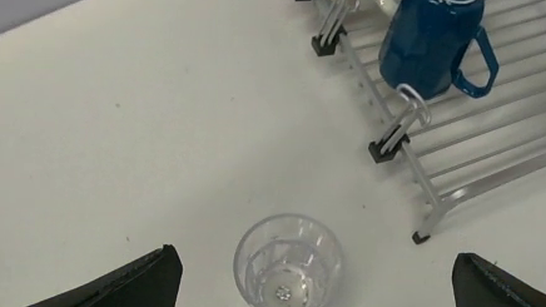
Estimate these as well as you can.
**Question:** Is the blue mug closer to the image's right edge than to its left edge?
**Answer:** yes

**Question:** If the gripper and the blue mug were listed in the camera's left-to-right order, would the blue mug come first?
**Answer:** no

